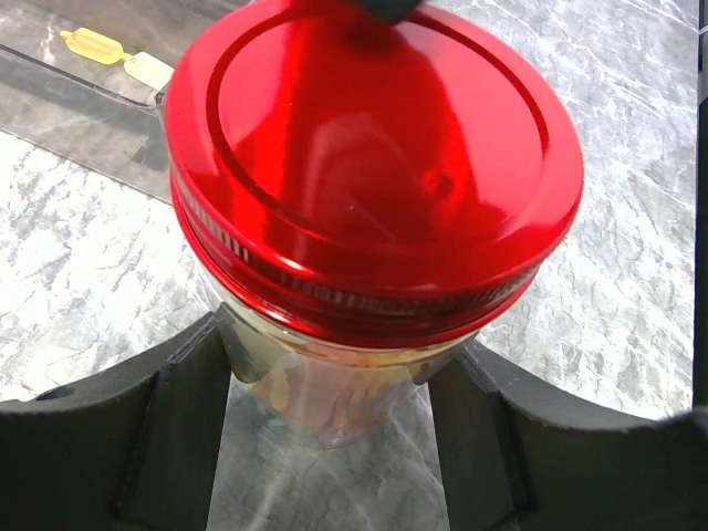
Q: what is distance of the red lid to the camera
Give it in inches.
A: 2.4 in.
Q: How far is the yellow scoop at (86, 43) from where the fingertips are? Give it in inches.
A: 8.6 in.
